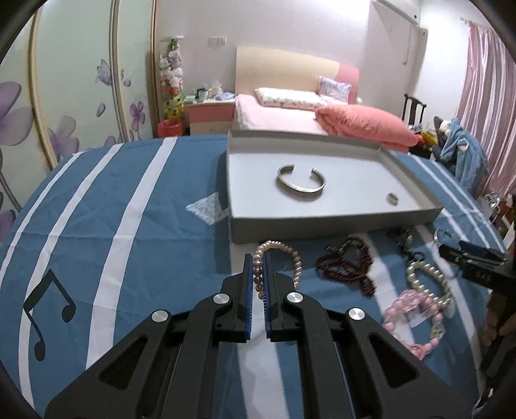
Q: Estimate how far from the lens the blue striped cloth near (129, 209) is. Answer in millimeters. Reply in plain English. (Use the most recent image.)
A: The camera is 207 mm from the blue striped cloth near (129, 209).
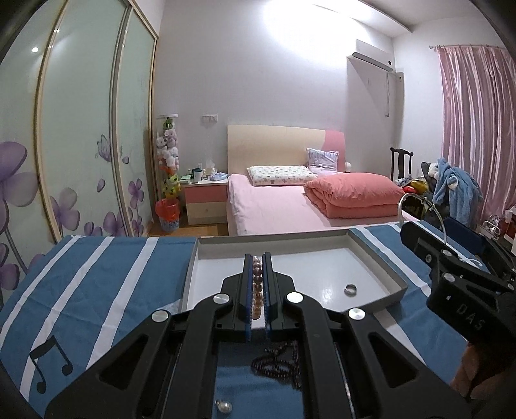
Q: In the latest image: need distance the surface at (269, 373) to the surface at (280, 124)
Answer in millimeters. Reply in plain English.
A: Straight line: 2336 mm.
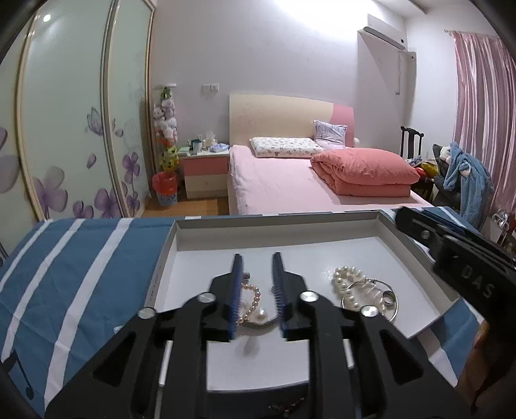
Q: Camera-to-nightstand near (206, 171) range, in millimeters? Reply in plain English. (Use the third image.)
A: 1835 mm, roughly.
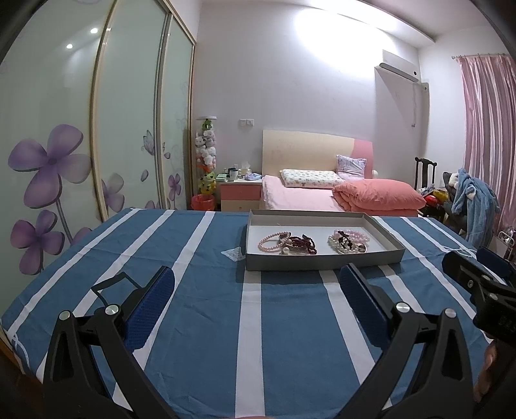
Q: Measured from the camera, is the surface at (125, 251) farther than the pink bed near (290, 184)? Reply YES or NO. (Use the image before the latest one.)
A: NO
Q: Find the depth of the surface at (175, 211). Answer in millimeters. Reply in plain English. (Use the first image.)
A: Somewhere near 212 mm.
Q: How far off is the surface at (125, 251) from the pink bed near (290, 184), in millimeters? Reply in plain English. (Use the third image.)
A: About 1109 mm apart.
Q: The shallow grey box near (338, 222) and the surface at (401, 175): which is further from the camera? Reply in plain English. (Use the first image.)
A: The surface at (401, 175) is the more distant one.
